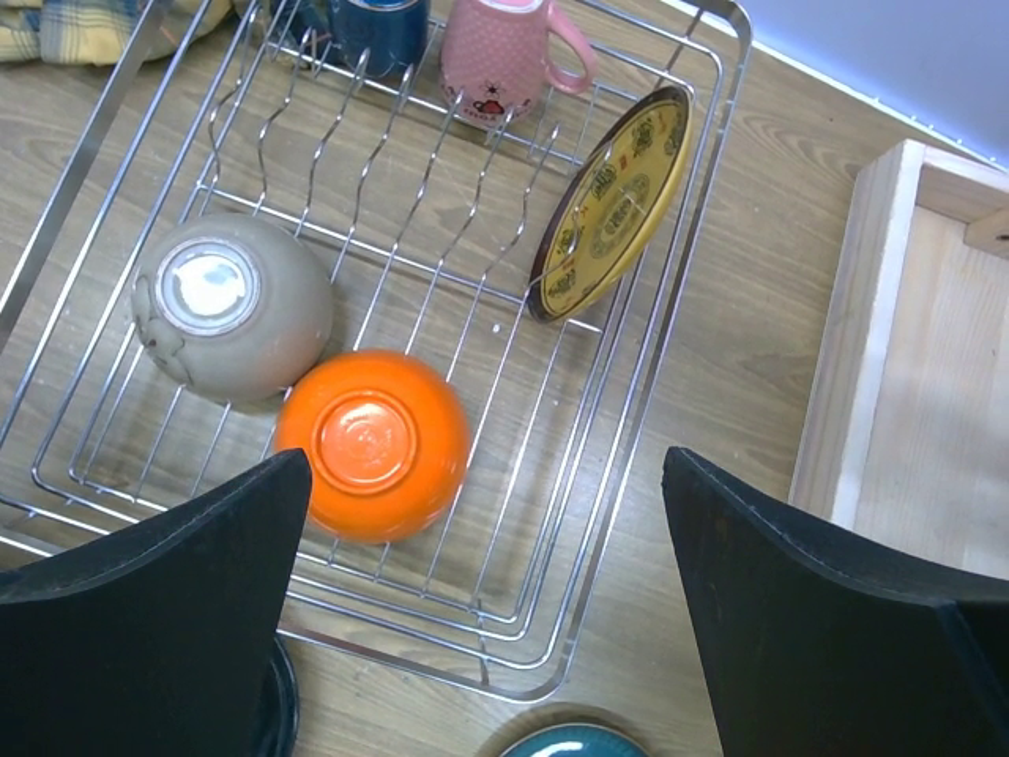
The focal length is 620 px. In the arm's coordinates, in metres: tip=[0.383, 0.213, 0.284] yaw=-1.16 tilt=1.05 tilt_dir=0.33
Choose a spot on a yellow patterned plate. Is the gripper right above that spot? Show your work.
Yellow patterned plate: at (610, 202)
Going straight down, the gripper lands at: (452, 481)
Error right in the image: about 0.084 m
Error up in the image: about 0.147 m
Image right, in the arm's axes = (cos(yaw), sin(yaw)) = (cos(-1.16), sin(-1.16)) = (0.399, -0.917)
Image up, in the arm's axes = (-sin(yaw), cos(yaw)) = (0.917, 0.399)
Move = error right * image right + error up * image up = 0.084 * (0.399, -0.917) + 0.147 * (0.917, 0.399) = (0.168, -0.018) m
New position = tip + move = (0.383, 0.213) + (0.168, -0.018) = (0.551, 0.195) m
Distance to move = sqrt(0.168^2 + (-0.018)^2) = 0.169 m
Lined up (within 0.02 m)? 0.169 >= 0.02, so no
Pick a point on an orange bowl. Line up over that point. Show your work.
Orange bowl: at (372, 443)
Going straight down, the gripper lands at: (452, 481)
Error right in the image: about -0.042 m
Error up in the image: about 0.019 m
Image right, in the arm's axes = (cos(yaw), sin(yaw)) = (cos(-1.16), sin(-1.16)) = (0.399, -0.917)
Image up, in the arm's axes = (-sin(yaw), cos(yaw)) = (0.917, 0.399)
Move = error right * image right + error up * image up = -0.042 * (0.399, -0.917) + 0.019 * (0.917, 0.399) = (0.001, 0.046) m
New position = tip + move = (0.383, 0.213) + (0.001, 0.046) = (0.384, 0.259) m
Distance to move = sqrt(0.001^2 + 0.046^2) = 0.046 m
Already lined up (within 0.02 m)? 0.046 >= 0.02, so no
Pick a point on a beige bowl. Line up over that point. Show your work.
Beige bowl: at (235, 308)
Going straight down, the gripper lands at: (452, 481)
Error right in the image: about -0.113 m
Error up in the image: about 0.089 m
Image right, in the arm's axes = (cos(yaw), sin(yaw)) = (cos(-1.16), sin(-1.16)) = (0.399, -0.917)
Image up, in the arm's axes = (-sin(yaw), cos(yaw)) = (0.917, 0.399)
Move = error right * image right + error up * image up = -0.113 * (0.399, -0.917) + 0.089 * (0.917, 0.399) = (0.037, 0.139) m
New position = tip + move = (0.383, 0.213) + (0.037, 0.139) = (0.420, 0.352) m
Distance to move = sqrt(0.037^2 + 0.139^2) = 0.144 m
Already lined up (within 0.02 m)? 0.144 >= 0.02, so no
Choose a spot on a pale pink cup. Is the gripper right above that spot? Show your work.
Pale pink cup: at (497, 57)
Going straight down, the gripper lands at: (452, 481)
Error right in the image: about 0.024 m
Error up in the image: about 0.241 m
Image right, in the arm's axes = (cos(yaw), sin(yaw)) = (cos(-1.16), sin(-1.16)) = (0.399, -0.917)
Image up, in the arm's axes = (-sin(yaw), cos(yaw)) = (0.917, 0.399)
Move = error right * image right + error up * image up = 0.024 * (0.399, -0.917) + 0.241 * (0.917, 0.399) = (0.231, 0.074) m
New position = tip + move = (0.383, 0.213) + (0.231, 0.074) = (0.614, 0.287) m
Distance to move = sqrt(0.231^2 + 0.074^2) = 0.243 m
Lined up (within 0.02 m)? 0.243 >= 0.02, so no
